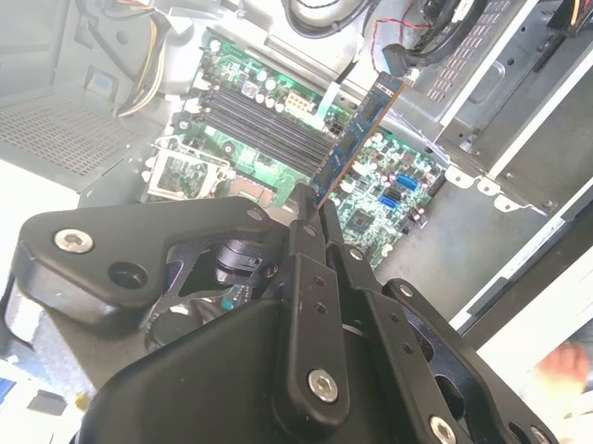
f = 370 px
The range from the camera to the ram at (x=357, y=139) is 153 mm.
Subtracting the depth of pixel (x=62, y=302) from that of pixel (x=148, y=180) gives 259 mm.
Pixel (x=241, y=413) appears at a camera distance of 58 mm.
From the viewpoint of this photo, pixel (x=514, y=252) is 245 mm away.
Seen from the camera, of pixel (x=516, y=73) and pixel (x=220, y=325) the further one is pixel (x=516, y=73).
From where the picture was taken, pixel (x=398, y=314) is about 95 mm away.
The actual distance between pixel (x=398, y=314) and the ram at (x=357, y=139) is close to 82 mm.
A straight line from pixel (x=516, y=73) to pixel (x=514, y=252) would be 172 mm long.
